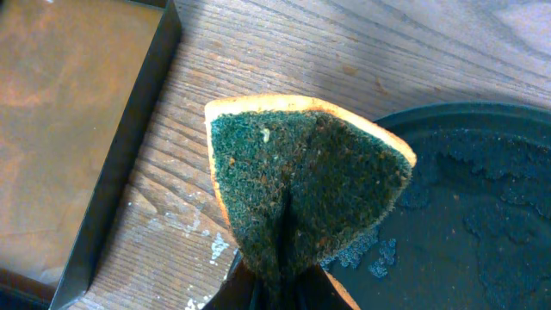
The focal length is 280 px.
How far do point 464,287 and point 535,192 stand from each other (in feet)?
0.287

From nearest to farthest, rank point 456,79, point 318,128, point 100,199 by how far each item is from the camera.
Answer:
point 318,128, point 100,199, point 456,79

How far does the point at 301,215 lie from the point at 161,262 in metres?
0.182

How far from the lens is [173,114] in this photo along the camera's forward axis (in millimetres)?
233

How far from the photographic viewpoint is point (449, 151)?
211 mm

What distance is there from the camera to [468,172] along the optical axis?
208 millimetres

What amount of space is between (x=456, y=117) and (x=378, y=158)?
0.607ft

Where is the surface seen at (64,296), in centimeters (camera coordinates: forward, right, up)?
(18.3, -14.2, -9.3)

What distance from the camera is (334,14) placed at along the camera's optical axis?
0.790ft

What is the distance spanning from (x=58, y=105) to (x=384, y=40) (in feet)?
0.924

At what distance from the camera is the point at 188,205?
0.221m

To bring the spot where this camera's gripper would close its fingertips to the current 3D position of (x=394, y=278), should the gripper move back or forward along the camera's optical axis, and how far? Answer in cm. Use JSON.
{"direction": "forward", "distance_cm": 10.5}

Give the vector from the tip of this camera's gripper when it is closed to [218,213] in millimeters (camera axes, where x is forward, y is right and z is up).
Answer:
(124, -46, -12)

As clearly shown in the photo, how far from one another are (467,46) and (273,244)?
0.252 m

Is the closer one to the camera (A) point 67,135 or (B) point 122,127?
(B) point 122,127

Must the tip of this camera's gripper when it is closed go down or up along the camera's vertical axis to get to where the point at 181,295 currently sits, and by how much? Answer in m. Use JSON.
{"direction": "down", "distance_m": 0.072}

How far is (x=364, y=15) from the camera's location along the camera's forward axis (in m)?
0.239

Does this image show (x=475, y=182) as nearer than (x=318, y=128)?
No

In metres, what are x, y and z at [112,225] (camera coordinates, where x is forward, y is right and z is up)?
(0.221, -0.132, -0.055)

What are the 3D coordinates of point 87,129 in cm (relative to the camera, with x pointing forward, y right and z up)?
(23.1, -15.9, 2.2)

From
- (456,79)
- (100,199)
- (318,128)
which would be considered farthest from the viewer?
(456,79)

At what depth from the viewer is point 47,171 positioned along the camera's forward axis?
227 mm

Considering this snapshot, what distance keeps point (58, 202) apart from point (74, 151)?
4.2 cm

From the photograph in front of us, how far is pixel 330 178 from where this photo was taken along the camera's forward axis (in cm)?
7.0

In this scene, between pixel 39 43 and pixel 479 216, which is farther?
pixel 39 43

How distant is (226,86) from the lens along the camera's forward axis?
23.5cm

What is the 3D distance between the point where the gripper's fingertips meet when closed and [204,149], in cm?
14.9
